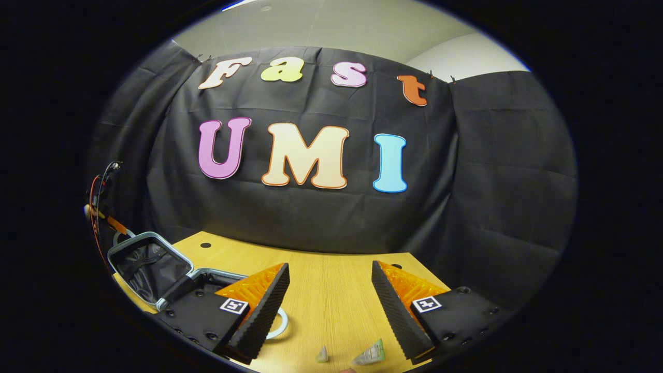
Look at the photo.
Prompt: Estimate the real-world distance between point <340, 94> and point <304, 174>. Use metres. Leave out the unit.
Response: 0.497

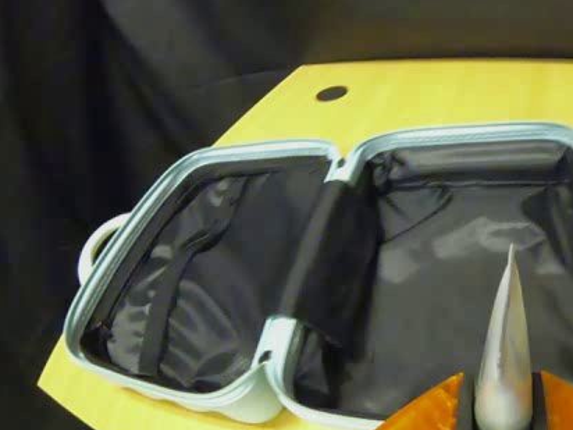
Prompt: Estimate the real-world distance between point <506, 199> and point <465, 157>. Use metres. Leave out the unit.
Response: 0.061

